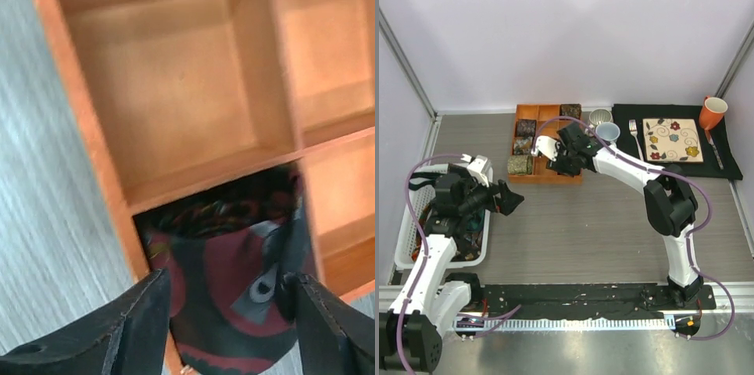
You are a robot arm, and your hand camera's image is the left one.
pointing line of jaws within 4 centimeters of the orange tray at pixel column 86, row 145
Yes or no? no
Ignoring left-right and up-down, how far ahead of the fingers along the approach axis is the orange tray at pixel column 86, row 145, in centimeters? Around 4 centimeters forward.
